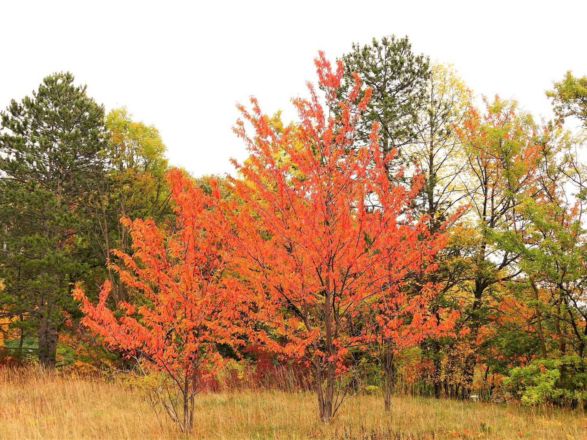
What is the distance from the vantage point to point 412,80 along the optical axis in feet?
54.6

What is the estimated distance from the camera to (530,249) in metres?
11.1

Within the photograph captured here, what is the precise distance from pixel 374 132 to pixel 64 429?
867 centimetres

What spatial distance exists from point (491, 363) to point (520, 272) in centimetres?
350

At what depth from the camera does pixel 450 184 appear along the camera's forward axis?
647 inches

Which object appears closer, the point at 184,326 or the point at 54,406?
the point at 184,326

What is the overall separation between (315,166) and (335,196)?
723 mm

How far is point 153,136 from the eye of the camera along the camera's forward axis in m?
18.0

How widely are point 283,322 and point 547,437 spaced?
579 centimetres

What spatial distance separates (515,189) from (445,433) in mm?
9053

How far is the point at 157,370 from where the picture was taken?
7.73 m

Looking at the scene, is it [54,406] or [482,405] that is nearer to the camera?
[54,406]

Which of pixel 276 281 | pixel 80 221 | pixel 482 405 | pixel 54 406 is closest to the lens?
pixel 276 281

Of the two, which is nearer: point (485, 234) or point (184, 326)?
point (184, 326)

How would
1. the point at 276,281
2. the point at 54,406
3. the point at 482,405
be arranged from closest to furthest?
the point at 276,281, the point at 54,406, the point at 482,405

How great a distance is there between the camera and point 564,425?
8.89 meters

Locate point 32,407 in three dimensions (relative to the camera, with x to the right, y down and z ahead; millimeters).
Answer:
(-6860, 4928, 10052)

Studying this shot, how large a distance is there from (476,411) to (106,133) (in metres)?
18.3

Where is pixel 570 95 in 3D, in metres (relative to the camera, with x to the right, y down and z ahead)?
(8.56, -3.83, 11.93)

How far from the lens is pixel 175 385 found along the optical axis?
8.36 meters

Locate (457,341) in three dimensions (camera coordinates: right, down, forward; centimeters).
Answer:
(609, 452, 1432)

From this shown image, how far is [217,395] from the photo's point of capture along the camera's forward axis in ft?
41.4

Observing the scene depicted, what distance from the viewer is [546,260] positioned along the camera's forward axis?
10709mm
